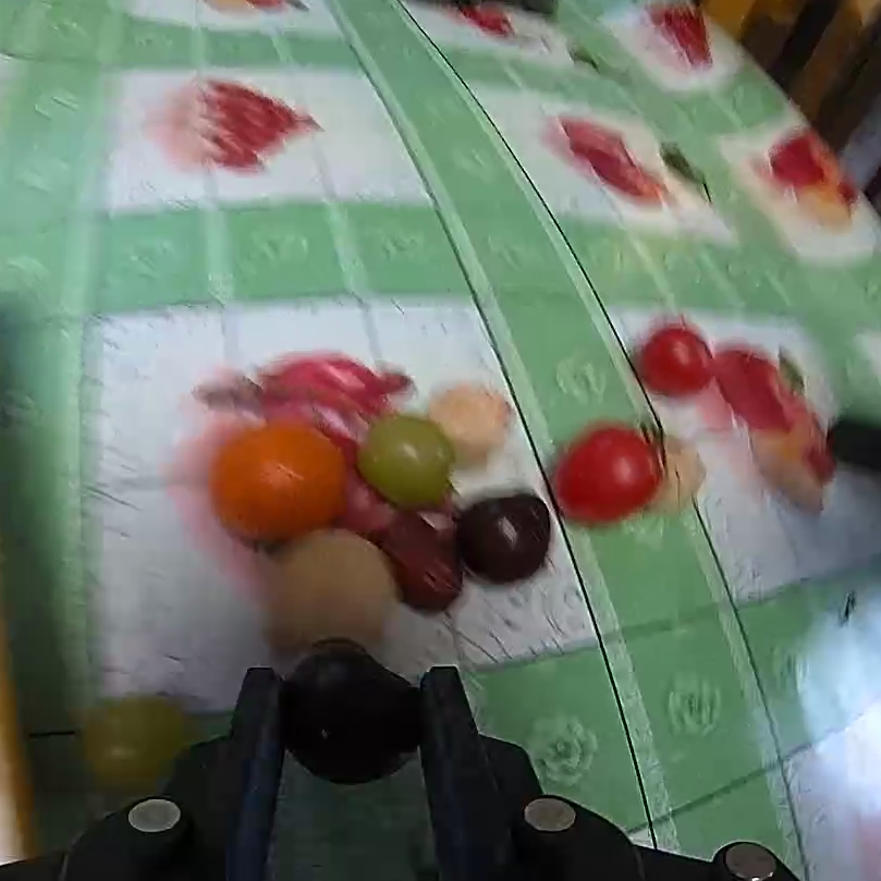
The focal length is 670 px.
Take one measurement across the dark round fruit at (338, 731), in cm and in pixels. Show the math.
Real size ≈ 2.4 cm
Endpoints: (311, 772), (383, 667)
Apparent size = √((383 - 311)² + (772 - 667)²) = 127 px
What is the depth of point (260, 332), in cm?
21.8
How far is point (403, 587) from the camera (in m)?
0.17
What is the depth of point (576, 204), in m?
0.29
